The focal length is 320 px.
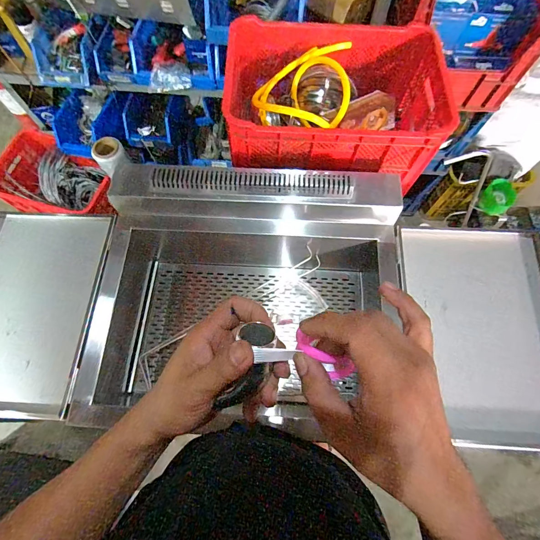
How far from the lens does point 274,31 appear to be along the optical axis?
2.688 feet

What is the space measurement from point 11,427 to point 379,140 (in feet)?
5.73

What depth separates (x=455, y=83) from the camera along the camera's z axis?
0.96 meters

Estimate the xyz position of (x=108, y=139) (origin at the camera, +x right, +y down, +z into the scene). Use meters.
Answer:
(-0.620, -0.503, 1.218)

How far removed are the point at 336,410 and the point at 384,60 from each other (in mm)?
970

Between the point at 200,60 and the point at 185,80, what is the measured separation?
0.14 metres

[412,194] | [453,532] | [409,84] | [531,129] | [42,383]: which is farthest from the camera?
[412,194]

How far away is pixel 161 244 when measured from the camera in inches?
34.31

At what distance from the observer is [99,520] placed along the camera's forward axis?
0.915 ft

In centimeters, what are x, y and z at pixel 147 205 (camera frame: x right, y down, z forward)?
(-31.0, -16.4, 80.3)

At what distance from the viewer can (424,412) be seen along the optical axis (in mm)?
191

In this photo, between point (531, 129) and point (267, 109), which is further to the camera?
point (531, 129)

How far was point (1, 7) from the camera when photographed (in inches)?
41.74

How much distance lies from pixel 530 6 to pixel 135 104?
4.446ft

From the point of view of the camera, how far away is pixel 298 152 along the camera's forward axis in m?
0.76

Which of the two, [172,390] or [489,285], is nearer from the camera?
[172,390]

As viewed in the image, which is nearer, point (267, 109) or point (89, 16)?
point (267, 109)

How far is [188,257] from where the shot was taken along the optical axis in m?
0.92

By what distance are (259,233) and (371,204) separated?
318mm

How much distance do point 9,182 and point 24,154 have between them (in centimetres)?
15.1

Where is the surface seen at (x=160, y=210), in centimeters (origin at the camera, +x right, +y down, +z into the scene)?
(-28.5, -15.7, 82.9)

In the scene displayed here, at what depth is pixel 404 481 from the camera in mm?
194

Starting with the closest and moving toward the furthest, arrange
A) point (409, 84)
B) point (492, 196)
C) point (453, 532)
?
1. point (453, 532)
2. point (409, 84)
3. point (492, 196)
